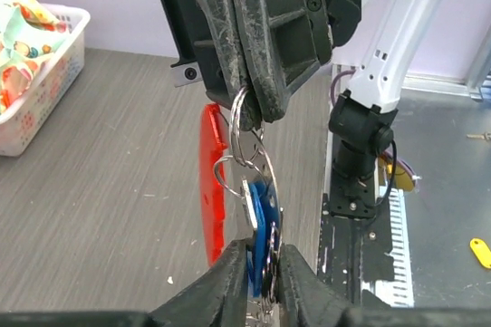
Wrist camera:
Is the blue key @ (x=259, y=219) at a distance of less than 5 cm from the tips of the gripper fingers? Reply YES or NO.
YES
